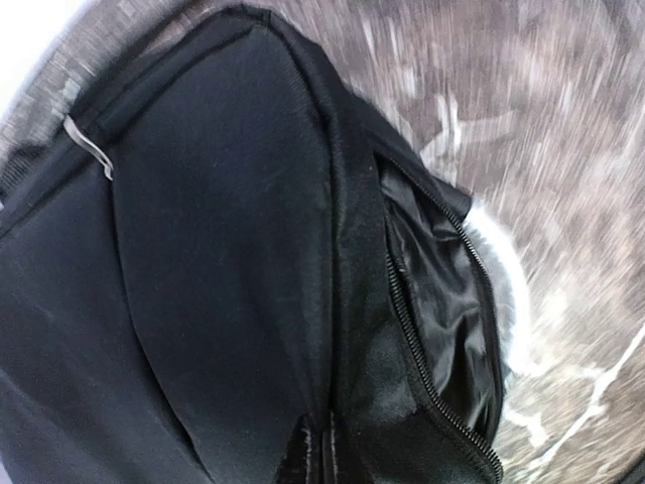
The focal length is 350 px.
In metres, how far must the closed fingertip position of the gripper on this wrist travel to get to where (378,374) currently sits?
0.093

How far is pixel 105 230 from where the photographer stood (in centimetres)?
23.6

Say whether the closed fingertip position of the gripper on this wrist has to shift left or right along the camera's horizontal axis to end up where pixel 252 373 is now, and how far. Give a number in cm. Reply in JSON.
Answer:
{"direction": "left", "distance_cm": 3.9}

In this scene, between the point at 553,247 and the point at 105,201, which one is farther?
the point at 105,201

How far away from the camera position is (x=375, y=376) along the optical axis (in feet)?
0.583

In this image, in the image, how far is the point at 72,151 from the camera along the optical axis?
0.236m

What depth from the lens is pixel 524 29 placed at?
195 mm

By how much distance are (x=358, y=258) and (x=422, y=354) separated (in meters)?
0.068

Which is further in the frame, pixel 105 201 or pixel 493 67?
pixel 105 201

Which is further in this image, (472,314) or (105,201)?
(105,201)

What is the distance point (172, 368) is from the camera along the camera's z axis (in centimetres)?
21.4

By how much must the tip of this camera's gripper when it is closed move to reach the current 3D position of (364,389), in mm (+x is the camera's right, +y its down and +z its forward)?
(25, 26, 83)

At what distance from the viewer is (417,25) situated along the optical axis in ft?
0.688

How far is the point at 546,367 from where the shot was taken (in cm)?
19.5

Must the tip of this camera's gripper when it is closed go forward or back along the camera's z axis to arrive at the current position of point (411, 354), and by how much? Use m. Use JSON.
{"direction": "forward", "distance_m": 0.087}

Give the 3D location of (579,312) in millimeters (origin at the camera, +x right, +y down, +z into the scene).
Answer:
(189, 49, 191)

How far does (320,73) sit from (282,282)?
0.132 meters

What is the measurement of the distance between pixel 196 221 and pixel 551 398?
0.932ft

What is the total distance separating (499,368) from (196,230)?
0.727 feet

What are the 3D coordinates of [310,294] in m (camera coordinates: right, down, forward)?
(-0.001, 0.028, 0.186)

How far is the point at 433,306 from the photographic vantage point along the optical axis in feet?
0.638

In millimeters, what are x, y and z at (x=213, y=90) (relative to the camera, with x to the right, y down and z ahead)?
(-72, -109, 224)

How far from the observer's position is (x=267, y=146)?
20.6 cm

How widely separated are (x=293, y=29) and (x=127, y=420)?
314 mm

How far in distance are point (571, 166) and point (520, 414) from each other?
0.592ft
